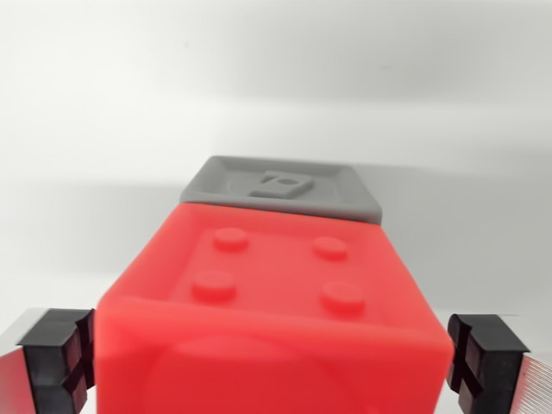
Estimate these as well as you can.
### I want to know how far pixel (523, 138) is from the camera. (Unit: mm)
I'd estimate 159 millimetres.

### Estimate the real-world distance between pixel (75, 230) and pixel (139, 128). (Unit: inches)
approx 1.9 inches

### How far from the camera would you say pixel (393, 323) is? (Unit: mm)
70 millimetres.

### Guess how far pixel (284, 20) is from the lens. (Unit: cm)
Somewhere near 14.8 centimetres.

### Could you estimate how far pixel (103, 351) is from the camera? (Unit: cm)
The camera is 6.6 centimetres from pixel (103, 351).

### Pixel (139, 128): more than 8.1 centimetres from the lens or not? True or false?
True.

